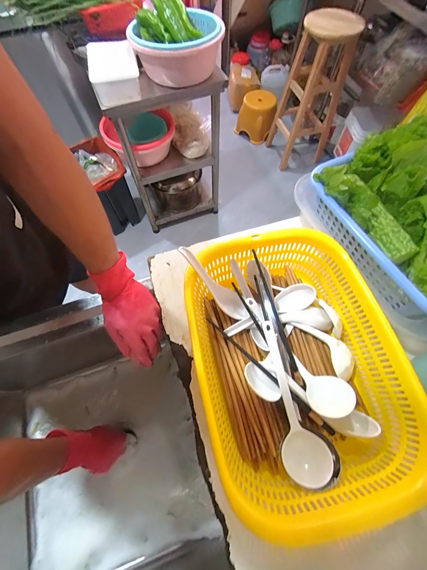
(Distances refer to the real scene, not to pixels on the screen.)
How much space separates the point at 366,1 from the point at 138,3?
1.187m

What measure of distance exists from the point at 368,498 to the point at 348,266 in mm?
285

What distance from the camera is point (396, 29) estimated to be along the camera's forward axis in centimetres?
105.5

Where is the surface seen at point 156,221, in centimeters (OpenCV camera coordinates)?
(-33.4, -37.2, 139.4)

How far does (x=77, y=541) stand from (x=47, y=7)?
1.540m

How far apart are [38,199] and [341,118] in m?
1.728

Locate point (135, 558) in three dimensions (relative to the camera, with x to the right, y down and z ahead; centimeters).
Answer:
(-16.7, 58.5, 50.6)

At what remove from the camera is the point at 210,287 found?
1.241 feet

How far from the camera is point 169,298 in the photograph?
0.446 metres

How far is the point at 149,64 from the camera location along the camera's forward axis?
2.644 feet

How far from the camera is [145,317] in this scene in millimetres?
415

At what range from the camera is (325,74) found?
138.8cm

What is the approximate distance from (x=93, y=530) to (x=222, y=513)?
428 millimetres

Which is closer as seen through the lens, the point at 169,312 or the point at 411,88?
the point at 169,312

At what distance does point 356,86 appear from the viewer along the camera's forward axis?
1374 millimetres

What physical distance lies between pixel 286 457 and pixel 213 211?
4.414 ft

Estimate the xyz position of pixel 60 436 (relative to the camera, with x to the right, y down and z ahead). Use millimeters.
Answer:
(-296, 292, 456)

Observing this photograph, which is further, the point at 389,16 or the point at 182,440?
the point at 389,16

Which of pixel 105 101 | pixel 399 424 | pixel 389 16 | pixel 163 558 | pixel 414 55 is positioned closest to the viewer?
pixel 399 424

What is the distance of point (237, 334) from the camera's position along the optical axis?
1.285ft

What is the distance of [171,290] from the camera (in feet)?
1.484

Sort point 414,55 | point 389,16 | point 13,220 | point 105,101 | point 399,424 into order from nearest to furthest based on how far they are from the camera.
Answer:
point 399,424 < point 13,220 < point 105,101 < point 414,55 < point 389,16

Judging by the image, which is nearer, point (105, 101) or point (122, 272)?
point (122, 272)
